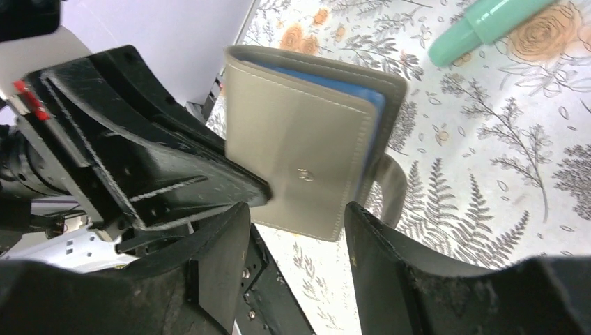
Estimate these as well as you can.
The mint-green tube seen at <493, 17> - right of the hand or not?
yes

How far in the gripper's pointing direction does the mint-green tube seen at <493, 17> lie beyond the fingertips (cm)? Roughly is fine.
approx. 13 cm

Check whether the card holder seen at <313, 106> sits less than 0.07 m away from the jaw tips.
yes

